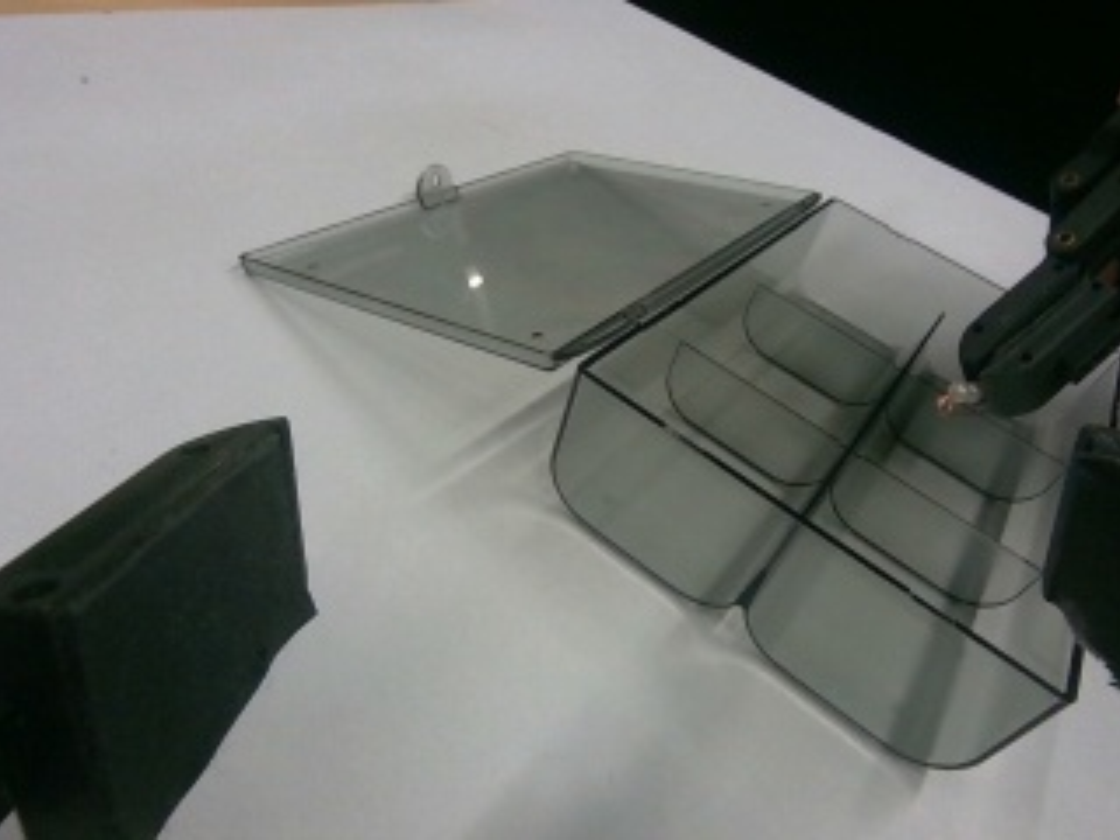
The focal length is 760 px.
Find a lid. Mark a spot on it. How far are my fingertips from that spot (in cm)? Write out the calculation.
Where the fingertips would meet: pixel (666, 471), depth ≈ 11.4 cm
Lid: pixel (526, 260), depth ≈ 29.0 cm
Forward = object depth - fingertip depth = 29.0 - 11.4 = 17.6 cm
Right of the fingertips ≈ -3.8 cm
Down from the fingertips ≈ -6.9 cm
Straight-line distance = √(forward² + right² + down²) = √(17.6² + (-3.8)² + (-6.9)²) = 19.3 cm
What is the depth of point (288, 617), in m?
0.08
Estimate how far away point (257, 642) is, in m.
0.08
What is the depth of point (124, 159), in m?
0.27
